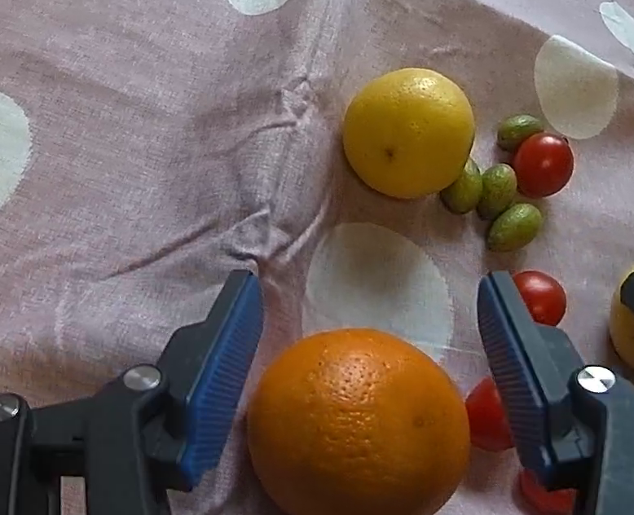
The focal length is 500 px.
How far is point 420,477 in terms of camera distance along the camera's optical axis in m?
0.12

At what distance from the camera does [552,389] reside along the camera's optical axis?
0.255ft

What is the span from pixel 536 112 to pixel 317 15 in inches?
5.43

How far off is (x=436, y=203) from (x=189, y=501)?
157 mm

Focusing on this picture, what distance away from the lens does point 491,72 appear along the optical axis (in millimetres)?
245

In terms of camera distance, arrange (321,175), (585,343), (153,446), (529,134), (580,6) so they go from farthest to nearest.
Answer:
(580,6) → (529,134) → (585,343) → (321,175) → (153,446)

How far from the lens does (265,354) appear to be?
0.15m

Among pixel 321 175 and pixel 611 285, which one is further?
pixel 611 285

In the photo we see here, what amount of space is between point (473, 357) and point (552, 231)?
0.09 m

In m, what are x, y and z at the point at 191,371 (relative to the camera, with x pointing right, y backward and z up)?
(-0.023, -0.088, -0.021)

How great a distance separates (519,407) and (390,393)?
4.2 cm

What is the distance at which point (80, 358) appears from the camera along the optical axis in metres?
0.13

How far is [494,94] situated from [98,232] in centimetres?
20.7

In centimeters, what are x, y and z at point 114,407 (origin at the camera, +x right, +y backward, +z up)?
(-3.4, -7.7, -2.6)

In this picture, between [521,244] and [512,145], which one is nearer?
[521,244]

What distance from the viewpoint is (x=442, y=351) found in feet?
0.61

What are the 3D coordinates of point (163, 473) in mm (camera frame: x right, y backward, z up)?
(-25, -72, -35)

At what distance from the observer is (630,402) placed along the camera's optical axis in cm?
7.0

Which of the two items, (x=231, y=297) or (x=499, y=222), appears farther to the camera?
(x=499, y=222)

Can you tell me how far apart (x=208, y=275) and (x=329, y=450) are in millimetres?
61

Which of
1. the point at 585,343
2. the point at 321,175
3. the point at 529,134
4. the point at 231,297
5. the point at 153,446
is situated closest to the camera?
the point at 153,446

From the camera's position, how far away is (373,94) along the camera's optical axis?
17.7cm

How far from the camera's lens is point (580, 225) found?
235 mm
